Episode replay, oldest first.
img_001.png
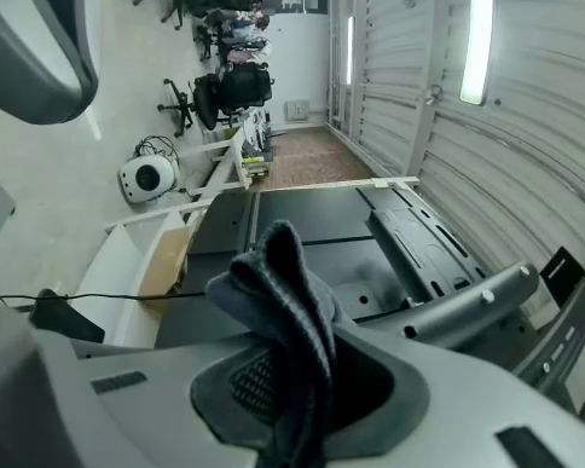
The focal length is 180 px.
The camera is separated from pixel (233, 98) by 6.4 ft.
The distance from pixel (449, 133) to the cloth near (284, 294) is 7.5 ft.
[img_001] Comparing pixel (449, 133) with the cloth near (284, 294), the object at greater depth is pixel (449, 133).
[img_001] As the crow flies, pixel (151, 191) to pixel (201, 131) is 6.5 ft.
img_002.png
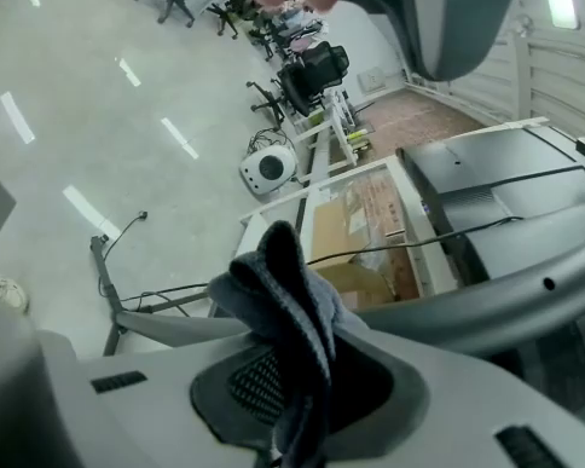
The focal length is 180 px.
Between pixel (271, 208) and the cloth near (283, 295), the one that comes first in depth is the cloth near (283, 295).
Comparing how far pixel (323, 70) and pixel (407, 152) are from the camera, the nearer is pixel (407, 152).
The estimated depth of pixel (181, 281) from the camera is 2.9 ft.
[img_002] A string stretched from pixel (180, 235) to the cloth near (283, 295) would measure 3.5 ft.
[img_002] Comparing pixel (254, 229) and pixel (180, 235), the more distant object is pixel (254, 229).
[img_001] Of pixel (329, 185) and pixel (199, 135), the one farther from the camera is pixel (199, 135).
